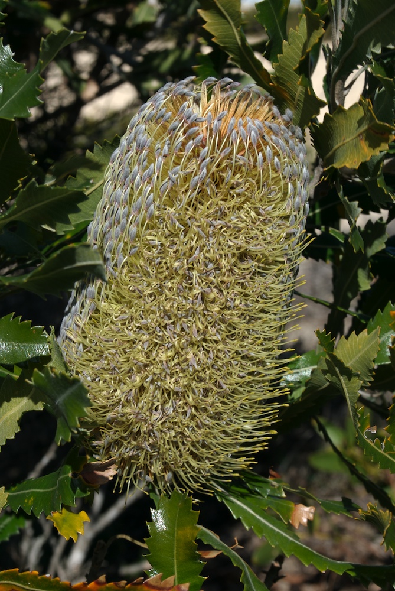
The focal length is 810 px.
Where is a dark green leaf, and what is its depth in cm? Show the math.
Position in the image: (291, 75)
Edge pixels: (294, 122), (306, 9)
Apparent span = √((306 − 294)² + (122 − 9)²) = 114 px
Actual span ≈ 4.2 cm
Distance = focal length × actual span ÷ apparent span = 810 × 4.2 ÷ 114 = 29.8 cm
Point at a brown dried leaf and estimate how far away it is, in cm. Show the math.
Position in the image: (98, 472)
Edge pixels: (80, 476), (117, 467)
Apparent span = √((117 − 80)² + (476 − 467)²) = 38 px
Actual span ≈ 1.4 cm
Distance = focal length × actual span ÷ apparent span = 810 × 1.4 ÷ 38 = 29.8 cm
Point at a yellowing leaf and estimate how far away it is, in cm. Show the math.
Position in the image: (69, 523)
Edge pixels: (46, 516), (83, 526)
Apparent span = √((83 − 46)² + (526 − 516)²) = 38 px
Actual span ≈ 1.4 cm
Distance = focal length × actual span ÷ apparent span = 810 × 1.4 ÷ 38 = 29.8 cm
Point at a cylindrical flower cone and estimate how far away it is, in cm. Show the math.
Position in the image: (192, 285)
Edge pixels: (159, 489), (224, 81)
Apparent span = √((224 − 159)² + (489 − 81)²) = 413 px
Actual span ≈ 15.1 cm
Distance = focal length × actual span ÷ apparent span = 810 × 15.1 ÷ 413 = 29.6 cm
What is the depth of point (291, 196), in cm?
29.4
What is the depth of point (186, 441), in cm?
30.6
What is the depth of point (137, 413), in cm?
29.9
